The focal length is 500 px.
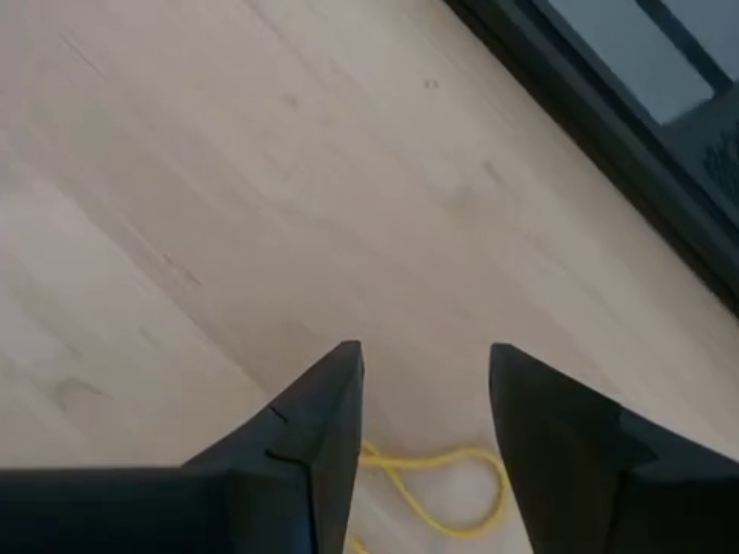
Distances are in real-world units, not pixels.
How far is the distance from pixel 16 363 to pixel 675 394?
0.24 meters

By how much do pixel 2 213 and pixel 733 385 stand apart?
28.3 cm

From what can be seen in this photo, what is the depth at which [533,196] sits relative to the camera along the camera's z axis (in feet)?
0.66

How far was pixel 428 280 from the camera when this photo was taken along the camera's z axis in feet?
0.61

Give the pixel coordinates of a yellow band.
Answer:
[428, 480]

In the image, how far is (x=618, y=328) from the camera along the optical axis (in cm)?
19.9

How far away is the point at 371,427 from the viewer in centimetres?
17.4

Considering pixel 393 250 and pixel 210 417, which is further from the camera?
pixel 393 250

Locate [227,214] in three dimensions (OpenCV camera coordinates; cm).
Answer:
(-5.0, -2.2, 17.6)

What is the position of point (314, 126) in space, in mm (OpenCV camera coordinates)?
(-20, -56, 187)

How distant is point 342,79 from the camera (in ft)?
0.63

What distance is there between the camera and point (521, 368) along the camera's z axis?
9.3cm

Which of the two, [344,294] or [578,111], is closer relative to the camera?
[344,294]

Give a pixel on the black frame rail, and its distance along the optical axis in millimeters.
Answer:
(625, 171), 203 millimeters

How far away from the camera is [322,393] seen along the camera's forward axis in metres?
0.08

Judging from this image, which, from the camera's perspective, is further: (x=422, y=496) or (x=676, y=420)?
(x=676, y=420)

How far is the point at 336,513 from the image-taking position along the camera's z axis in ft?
0.27

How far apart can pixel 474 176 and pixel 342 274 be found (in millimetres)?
67

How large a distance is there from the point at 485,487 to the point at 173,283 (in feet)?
0.43
